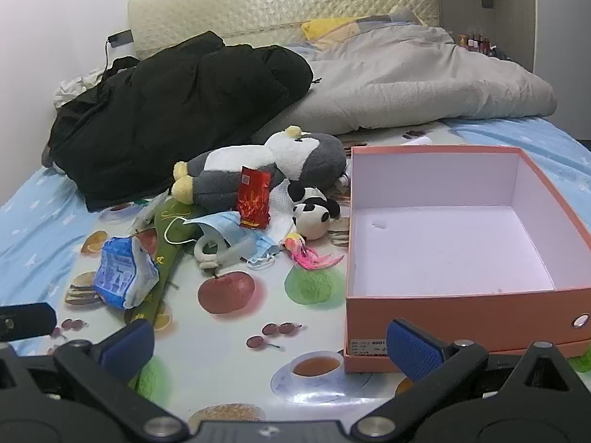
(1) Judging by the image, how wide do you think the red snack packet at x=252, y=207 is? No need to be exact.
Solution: approx. 5 cm
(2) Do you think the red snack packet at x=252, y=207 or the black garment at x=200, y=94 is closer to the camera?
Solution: the red snack packet
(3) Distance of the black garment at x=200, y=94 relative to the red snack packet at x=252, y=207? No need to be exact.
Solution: approx. 36 cm
